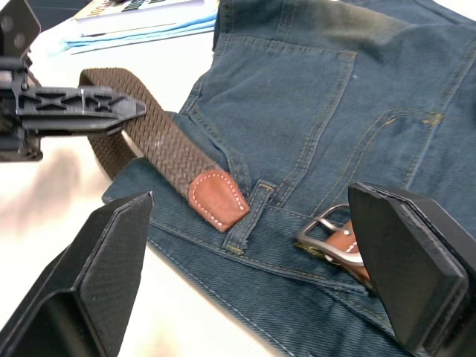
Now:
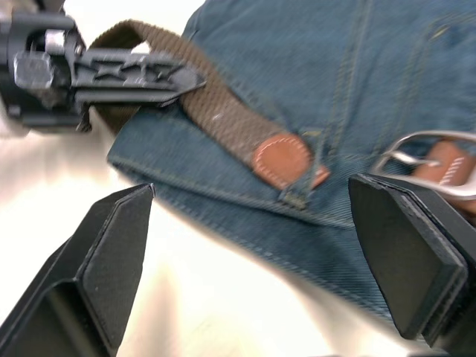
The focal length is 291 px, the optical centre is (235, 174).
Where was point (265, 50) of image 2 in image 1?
[250, 119]
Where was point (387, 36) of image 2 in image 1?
[349, 118]
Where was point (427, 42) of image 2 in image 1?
[377, 128]
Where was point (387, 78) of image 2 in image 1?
[341, 155]
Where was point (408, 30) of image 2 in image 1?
[366, 116]
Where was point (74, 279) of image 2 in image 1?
on the gripper
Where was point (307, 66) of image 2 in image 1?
[281, 137]
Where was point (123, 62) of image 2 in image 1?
moved
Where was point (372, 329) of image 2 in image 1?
out of view
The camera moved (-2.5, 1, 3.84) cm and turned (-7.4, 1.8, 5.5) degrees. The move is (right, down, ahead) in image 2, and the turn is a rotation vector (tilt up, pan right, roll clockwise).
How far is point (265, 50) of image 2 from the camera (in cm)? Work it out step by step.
Same point in image 1: (250, 119)
Lens distortion: small
Corrected for the turn = (250, 119) rotated by (7.4, -1.8, -5.5) degrees = (234, 78)
Disparity in x = 234 - 265 = -31 px
Pixels from centre = 234 - 235 = -1 px
Depth = (focal length * move right - pixels from centre * move ahead) / disparity = (291 * (-2.5) - (-1) * 3.84) / (-31) = (-727.5 - (-3.84)) / (-31) = -723.66 / (-31) = 23.3 cm
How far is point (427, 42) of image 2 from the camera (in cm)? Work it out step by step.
Same point in image 1: (377, 128)
Lens distortion: small
Corrected for the turn = (377, 128) rotated by (7.4, -1.8, -5.5) degrees = (363, 76)
Disparity in x = 363 - 427 = -64 px
Pixels from centre = 363 - 235 = 128 px
Depth = (focal length * move right - pixels from centre * move ahead) / disparity = (291 * (-2.5) - 128 * 3.84) / (-64) = (-727.5 - 491.52) / (-64) = -1219.02 / (-64) = 19.0 cm
